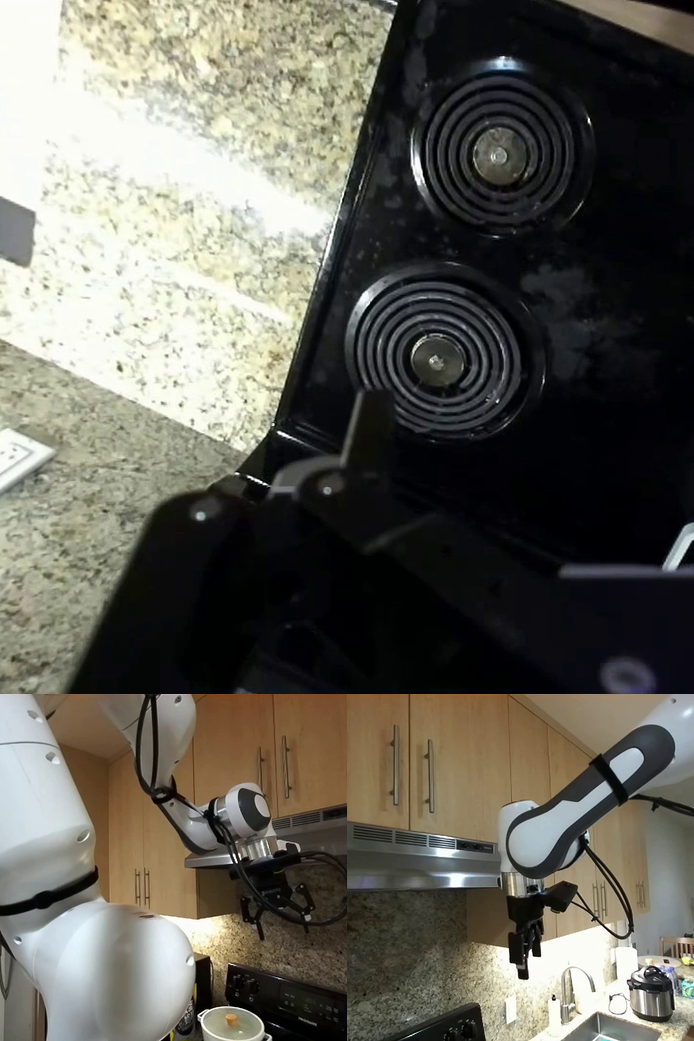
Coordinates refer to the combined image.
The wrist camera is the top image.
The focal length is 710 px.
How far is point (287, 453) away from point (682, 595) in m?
0.784

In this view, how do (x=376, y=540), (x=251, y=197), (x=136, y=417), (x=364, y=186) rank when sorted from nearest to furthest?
(x=376, y=540), (x=364, y=186), (x=251, y=197), (x=136, y=417)

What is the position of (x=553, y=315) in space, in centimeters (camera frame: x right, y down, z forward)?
(22.0, -3.5, 73.1)

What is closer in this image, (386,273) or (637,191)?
(637,191)

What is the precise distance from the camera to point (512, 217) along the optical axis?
0.704 meters

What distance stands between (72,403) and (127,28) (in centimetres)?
45.2

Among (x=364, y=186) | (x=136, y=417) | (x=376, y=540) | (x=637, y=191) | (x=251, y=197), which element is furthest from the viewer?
(x=136, y=417)

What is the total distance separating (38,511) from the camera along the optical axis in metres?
0.783

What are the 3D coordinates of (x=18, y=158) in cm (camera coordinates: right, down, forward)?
(-39.4, -23.0, 93.8)

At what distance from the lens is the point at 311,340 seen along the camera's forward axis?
2.762 ft

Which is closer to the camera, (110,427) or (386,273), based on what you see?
(386,273)

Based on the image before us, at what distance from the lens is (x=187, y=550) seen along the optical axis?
102mm

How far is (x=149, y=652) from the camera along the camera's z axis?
8.5 cm

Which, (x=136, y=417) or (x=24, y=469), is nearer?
(x=24, y=469)

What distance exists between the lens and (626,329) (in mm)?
709

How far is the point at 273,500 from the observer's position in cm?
12.4

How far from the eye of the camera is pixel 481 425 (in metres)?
0.807

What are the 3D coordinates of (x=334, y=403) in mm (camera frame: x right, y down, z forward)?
(-14, 68, 867)

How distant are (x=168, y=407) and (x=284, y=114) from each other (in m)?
0.430

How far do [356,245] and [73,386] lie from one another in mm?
445

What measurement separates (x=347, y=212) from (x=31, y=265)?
0.463 meters

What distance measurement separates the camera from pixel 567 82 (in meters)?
0.638

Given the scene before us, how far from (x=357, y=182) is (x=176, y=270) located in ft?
0.930
